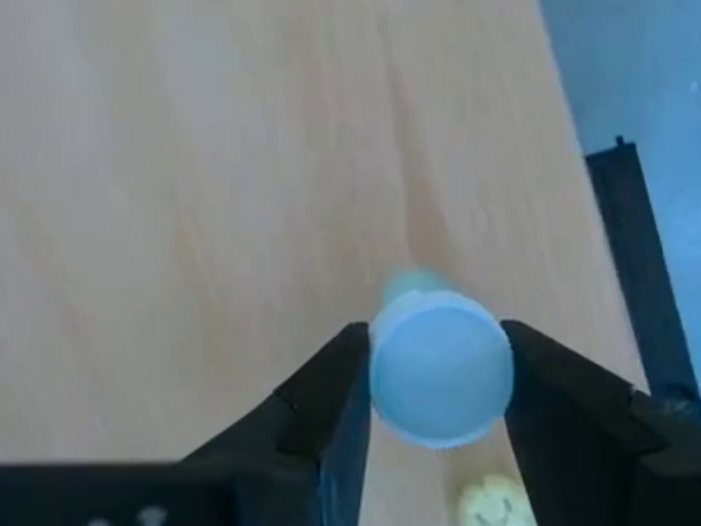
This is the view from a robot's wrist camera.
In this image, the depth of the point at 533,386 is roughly 8.5 centimetres.
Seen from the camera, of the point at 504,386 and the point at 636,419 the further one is the point at 504,386.
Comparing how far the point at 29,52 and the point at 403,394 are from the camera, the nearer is the point at 403,394.
